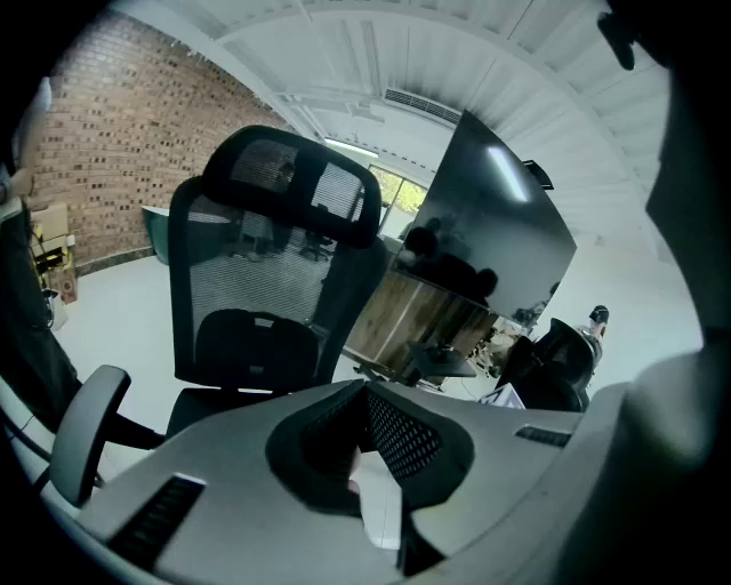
distance camera the spot at pixel (436,295)
1: 0.4 feet 2: 1.7 feet 3: 0.8 feet 4: 3.6 feet

4

What distance separates the spot at pixel (436,295) from the spot at pixel (475,176)?
1: 1.1 feet 2: 0.3 feet 3: 0.5 feet 4: 2.4 feet

4

Can you tell if the spot at pixel (387,333) is more than 7 feet away from the camera?
1: No 2: Yes

1

